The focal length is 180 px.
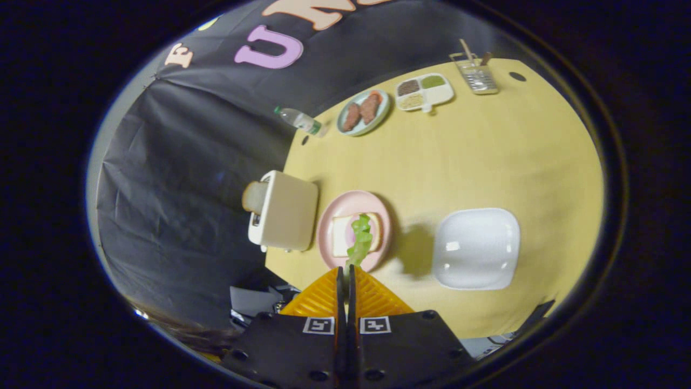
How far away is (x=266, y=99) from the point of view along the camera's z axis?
723 millimetres

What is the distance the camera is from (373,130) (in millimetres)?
472

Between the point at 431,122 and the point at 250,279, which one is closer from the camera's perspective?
the point at 431,122

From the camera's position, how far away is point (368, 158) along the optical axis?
45.2cm

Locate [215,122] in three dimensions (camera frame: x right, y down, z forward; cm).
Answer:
(-75.6, -51.0, 67.7)

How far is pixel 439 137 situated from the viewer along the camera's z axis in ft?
1.07

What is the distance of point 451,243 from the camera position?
0.831 feet

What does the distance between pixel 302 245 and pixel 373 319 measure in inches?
17.74

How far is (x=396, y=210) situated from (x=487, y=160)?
22.0 cm

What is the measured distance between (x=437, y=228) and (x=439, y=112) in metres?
0.31

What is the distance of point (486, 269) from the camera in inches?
7.79

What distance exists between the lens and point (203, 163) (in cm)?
68.6

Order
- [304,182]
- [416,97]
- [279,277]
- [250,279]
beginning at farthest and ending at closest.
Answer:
1. [279,277]
2. [250,279]
3. [304,182]
4. [416,97]

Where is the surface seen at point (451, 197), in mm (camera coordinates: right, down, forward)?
(183, -8, 284)

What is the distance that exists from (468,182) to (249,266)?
45.45 inches

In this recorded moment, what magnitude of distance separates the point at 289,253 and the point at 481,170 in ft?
2.06

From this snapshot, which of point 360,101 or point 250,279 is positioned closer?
point 360,101

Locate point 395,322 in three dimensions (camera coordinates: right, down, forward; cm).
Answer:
(2.1, 6.5, 6.2)

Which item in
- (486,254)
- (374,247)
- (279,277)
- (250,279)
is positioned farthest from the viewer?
(279,277)

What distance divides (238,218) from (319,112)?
81.0 cm

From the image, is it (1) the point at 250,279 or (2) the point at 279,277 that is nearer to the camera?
(1) the point at 250,279

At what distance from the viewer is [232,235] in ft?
2.73

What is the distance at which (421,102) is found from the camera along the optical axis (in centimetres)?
35.8
